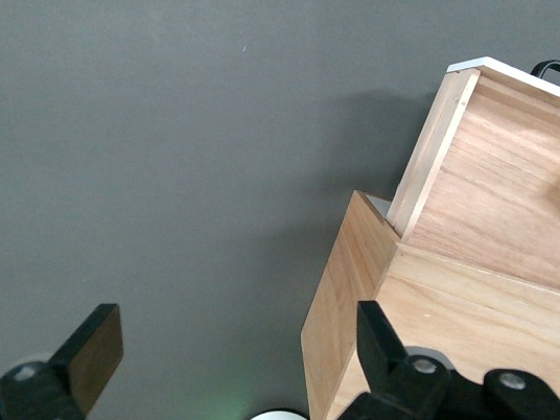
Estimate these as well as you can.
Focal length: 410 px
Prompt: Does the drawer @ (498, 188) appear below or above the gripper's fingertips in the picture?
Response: above

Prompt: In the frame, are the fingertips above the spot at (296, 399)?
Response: yes

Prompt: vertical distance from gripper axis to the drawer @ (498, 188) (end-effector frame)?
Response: up: 0.8 inches

